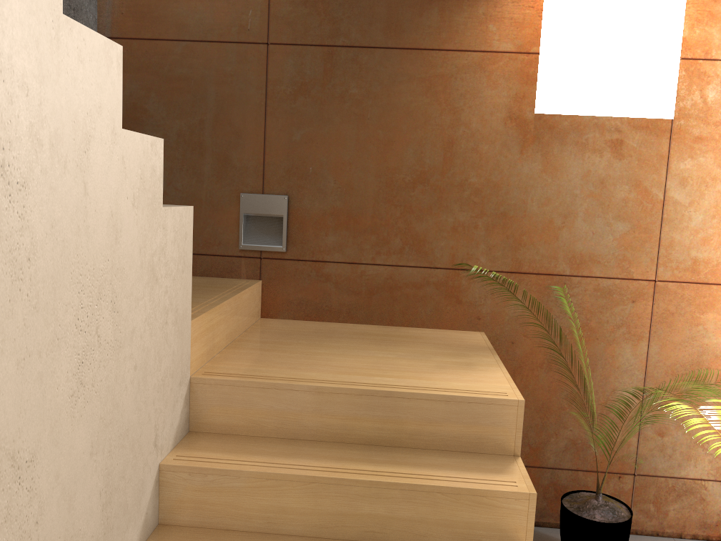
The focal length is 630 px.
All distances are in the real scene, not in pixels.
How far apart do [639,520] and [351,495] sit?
1.90 m

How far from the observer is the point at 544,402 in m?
2.96

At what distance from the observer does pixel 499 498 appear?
5.67ft

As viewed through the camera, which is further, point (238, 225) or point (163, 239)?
point (238, 225)

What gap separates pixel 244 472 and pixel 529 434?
1659 mm

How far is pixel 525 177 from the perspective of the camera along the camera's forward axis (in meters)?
2.85

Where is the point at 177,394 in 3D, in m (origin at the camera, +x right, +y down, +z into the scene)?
(-0.55, 0.37, 1.90)

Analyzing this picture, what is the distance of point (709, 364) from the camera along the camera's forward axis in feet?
9.46

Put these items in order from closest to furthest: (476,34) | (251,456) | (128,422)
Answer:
1. (128,422)
2. (251,456)
3. (476,34)

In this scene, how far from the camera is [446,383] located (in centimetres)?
208

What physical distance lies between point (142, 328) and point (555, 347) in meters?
1.72

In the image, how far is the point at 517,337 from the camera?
293 cm

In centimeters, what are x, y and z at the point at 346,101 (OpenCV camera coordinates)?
(-6, -76, 286)

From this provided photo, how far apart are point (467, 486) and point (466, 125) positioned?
5.47 feet

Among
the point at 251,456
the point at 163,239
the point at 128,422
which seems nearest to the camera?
the point at 128,422

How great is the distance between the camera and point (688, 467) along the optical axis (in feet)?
9.66

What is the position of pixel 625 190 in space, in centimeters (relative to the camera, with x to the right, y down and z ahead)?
(118, -36, 282)

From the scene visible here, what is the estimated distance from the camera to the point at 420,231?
114 inches

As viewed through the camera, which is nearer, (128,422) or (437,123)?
(128,422)

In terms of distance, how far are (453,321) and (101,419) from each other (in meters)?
1.83

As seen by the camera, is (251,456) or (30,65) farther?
(251,456)

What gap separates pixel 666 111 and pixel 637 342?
41.4 inches

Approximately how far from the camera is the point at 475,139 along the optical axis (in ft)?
9.32
